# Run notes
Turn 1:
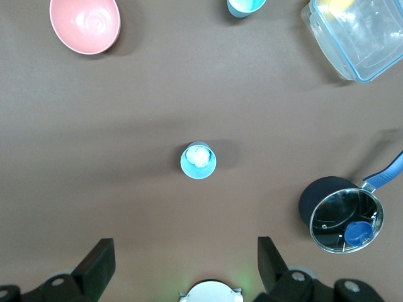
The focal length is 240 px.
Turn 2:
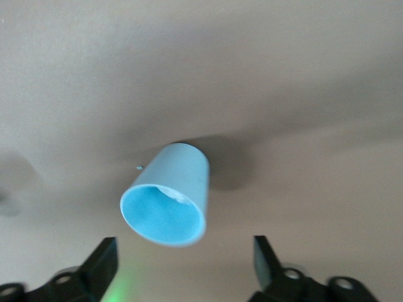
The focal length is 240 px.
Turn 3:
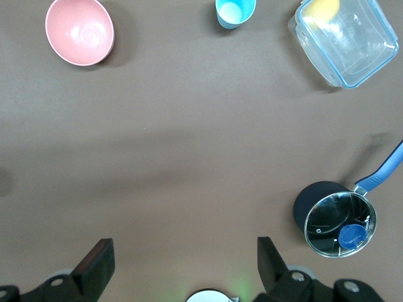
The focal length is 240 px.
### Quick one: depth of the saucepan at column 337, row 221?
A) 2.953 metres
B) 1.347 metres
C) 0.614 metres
C

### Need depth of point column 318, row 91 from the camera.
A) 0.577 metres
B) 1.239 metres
A

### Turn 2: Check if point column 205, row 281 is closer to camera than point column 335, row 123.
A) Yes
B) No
B

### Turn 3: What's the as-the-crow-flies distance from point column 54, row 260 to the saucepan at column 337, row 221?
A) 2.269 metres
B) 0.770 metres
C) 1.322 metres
B

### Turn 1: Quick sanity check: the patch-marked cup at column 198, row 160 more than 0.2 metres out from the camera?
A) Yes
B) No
A

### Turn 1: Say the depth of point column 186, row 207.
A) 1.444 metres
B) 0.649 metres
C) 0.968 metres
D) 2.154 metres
B

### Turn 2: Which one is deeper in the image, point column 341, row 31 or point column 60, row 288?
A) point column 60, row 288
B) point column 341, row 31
B

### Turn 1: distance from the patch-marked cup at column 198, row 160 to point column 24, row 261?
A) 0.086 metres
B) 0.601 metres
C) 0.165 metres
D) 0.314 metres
B

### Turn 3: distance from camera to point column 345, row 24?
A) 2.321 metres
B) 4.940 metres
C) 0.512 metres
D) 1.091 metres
C

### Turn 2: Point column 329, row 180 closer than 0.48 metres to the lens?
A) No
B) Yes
B

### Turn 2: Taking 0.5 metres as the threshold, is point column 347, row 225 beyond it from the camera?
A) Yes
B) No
B

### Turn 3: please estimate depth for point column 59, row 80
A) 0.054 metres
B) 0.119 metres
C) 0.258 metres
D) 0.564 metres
D

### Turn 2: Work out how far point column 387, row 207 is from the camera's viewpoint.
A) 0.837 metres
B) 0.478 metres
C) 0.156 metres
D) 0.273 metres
D

